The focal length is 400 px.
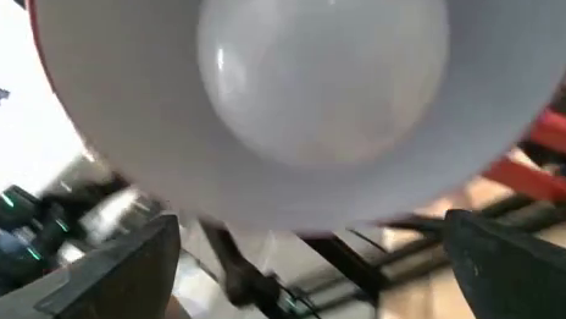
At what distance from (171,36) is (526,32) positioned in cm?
9.3

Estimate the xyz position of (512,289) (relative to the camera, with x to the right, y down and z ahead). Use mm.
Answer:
(46, 26, 78)

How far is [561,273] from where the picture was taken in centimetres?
6.7

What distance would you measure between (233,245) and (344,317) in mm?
267

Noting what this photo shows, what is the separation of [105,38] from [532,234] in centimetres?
60.3

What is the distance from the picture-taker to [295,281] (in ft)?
3.039

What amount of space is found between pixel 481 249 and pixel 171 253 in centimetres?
7.4

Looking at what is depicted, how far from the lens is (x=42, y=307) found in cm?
6.0

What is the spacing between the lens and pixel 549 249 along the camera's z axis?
77mm

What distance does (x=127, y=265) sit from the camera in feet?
0.254

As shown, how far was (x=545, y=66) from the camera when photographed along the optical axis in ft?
0.335

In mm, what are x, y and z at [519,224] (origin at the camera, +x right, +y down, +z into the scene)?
(329, 90, 549)

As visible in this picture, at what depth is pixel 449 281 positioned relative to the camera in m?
0.604

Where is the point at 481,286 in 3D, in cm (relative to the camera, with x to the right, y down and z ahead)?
(4.5, 2.9, 8.9)

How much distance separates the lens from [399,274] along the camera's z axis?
2.239 feet

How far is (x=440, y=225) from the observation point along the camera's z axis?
58.1 cm
